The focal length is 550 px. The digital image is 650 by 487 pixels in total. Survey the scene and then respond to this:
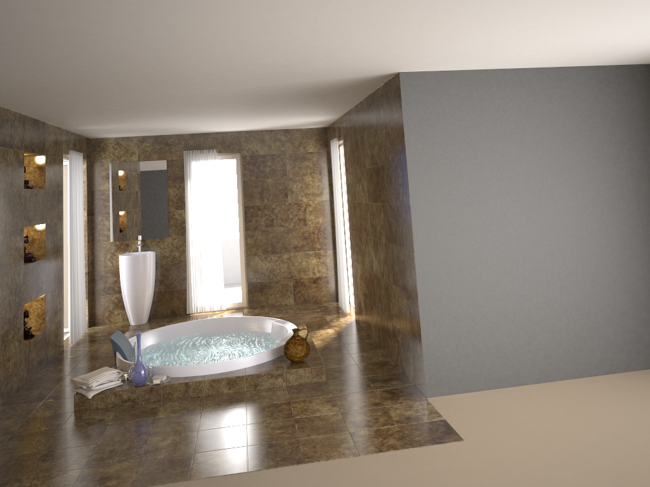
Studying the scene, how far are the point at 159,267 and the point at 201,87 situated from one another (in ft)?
13.1

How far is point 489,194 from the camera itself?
14.6 feet

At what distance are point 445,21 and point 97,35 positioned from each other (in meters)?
1.90

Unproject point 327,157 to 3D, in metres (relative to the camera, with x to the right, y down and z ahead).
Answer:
(0.04, -1.25, 8.05)

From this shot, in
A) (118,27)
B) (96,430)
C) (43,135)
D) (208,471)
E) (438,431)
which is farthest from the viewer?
(43,135)

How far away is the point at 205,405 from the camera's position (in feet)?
15.3

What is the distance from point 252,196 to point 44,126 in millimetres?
2990

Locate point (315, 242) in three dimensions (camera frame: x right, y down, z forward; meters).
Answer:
(-0.14, -0.02, 8.14)

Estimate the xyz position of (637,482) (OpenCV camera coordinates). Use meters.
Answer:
(1.62, 1.20, 3.20)

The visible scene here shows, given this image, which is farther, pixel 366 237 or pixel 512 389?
pixel 366 237

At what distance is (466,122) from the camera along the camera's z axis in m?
4.36

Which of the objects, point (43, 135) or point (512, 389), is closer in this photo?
point (512, 389)

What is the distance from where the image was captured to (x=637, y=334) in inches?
186

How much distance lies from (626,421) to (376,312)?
2501 mm

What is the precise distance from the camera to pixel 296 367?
5.01 m

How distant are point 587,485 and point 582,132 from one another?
2.63 meters

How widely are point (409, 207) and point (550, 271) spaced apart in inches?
49.4

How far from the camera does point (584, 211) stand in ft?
15.0

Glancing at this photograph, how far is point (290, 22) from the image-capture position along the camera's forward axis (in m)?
2.75

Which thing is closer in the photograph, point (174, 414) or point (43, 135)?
point (174, 414)

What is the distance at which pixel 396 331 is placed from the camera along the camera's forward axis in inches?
204

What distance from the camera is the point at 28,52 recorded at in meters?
3.02

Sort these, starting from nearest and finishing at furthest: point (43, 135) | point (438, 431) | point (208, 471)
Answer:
1. point (208, 471)
2. point (438, 431)
3. point (43, 135)
